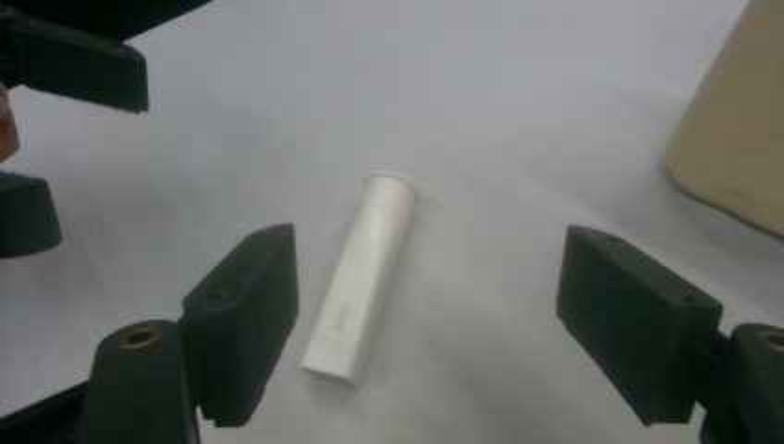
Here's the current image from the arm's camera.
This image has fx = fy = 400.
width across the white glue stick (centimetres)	2.1
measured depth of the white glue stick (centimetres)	14.2
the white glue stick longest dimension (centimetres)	8.8
